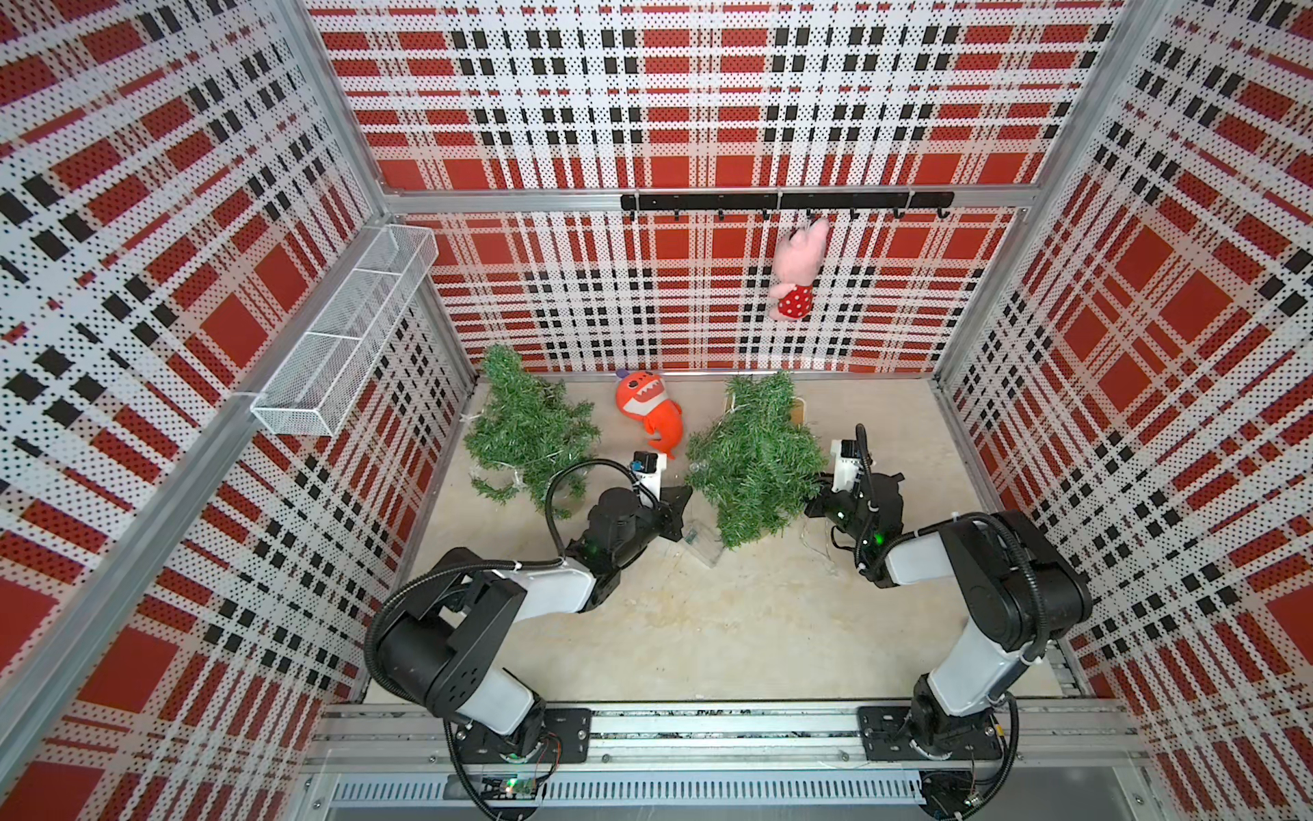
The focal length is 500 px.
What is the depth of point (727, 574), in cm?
91.8
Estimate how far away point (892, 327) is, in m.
1.181
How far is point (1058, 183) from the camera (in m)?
0.876
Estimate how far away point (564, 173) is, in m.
0.896
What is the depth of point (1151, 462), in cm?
72.2
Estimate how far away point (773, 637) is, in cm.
84.3
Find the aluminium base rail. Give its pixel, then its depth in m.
(1069, 767), 0.758 m
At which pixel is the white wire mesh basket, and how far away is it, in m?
(394, 263), 0.900 m
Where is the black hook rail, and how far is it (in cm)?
(896, 200), 90.0 cm
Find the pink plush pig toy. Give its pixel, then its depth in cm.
(796, 269), 95.3 cm
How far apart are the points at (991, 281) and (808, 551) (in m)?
0.677
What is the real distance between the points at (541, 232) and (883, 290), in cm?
73.4
